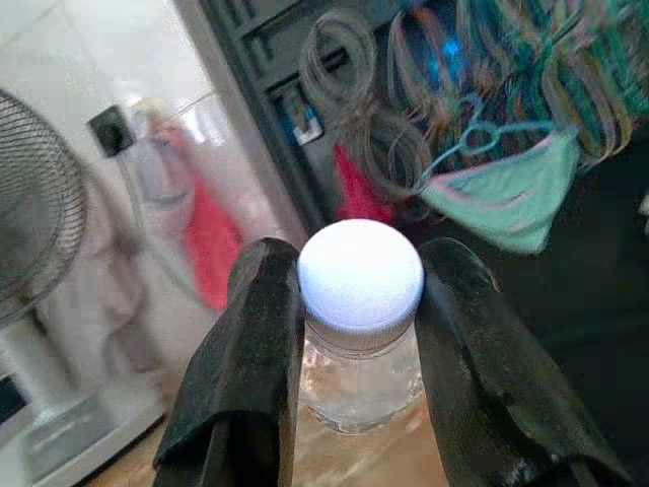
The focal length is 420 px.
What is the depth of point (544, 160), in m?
0.659
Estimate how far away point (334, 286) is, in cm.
8.9
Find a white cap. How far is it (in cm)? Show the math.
Pixel: (359, 268)
Edge pixels: (344, 221), (381, 346)
Size in pixels = sqrt((381 - 344)^2 + (346 - 221)^2) = 130 px
True size: about 2.9 cm
Depth = focal length * true size / size in pixels = 420 * 2.9 / 130 = 9.4 cm
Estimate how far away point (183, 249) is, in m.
0.897
